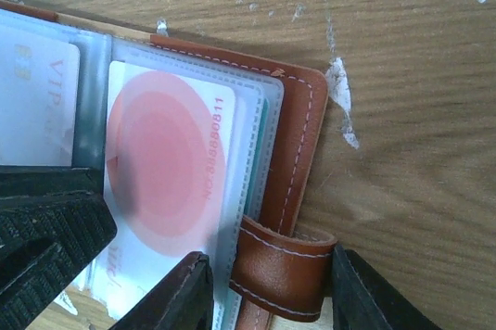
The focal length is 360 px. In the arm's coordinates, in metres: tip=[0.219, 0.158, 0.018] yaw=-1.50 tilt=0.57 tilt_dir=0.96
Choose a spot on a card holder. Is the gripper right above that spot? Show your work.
Card holder: pixel (282, 265)
Spot straight below the gripper: (272, 270)
Error right in the picture: about 0.005 m
Error up in the picture: about 0.005 m
Picture right, in the arm's axes = (cos(yaw), sin(yaw)) = (cos(-1.50), sin(-1.50)) = (0.071, -0.997)
Picture up, in the arm's axes = (-sin(yaw), cos(yaw)) = (0.997, 0.071)
Move = error right * picture right + error up * picture up = 0.005 * (0.071, -0.997) + 0.005 * (0.997, 0.071) = (0.005, -0.005) m
New position = tip + move = (0.219, 0.158) + (0.005, -0.005) = (0.224, 0.153) m
Distance to move = sqrt(0.005^2 + (-0.005)^2) = 0.007 m
Lined up (within 0.02 m)? 0.007 < 0.02, so yes
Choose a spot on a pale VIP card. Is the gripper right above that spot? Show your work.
Pale VIP card: pixel (26, 70)
Spot straight below the gripper: (272, 270)
Error right in the picture: about -0.093 m
Error up in the picture: about 0.057 m
Picture right, in the arm's axes = (cos(yaw), sin(yaw)) = (cos(-1.50), sin(-1.50)) = (0.071, -0.997)
Picture up, in the arm's axes = (-sin(yaw), cos(yaw)) = (0.997, 0.071)
Move = error right * picture right + error up * picture up = -0.093 * (0.071, -0.997) + 0.057 * (0.997, 0.071) = (0.050, 0.097) m
New position = tip + move = (0.219, 0.158) + (0.050, 0.097) = (0.269, 0.255) m
Distance to move = sqrt(0.050^2 + 0.097^2) = 0.109 m
Lined up (within 0.02 m)? 0.109 >= 0.02, so no
